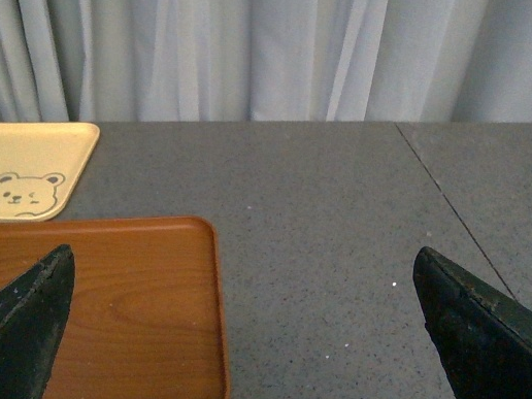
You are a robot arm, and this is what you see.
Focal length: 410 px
Q: So how far away from us is the brown tray seen at <144, 340> in this picture (cm)?
A: Approximately 34.7 cm
Q: on the wrist cam picture how far up or down is the brown tray seen at <144, 340> from where the fingers aim
I need it in cm.
A: 23.3 cm down
Q: Need the left-right offset of the brown tray seen at <144, 340> wrt the fingertips. I need it in cm.
A: 6.4 cm left
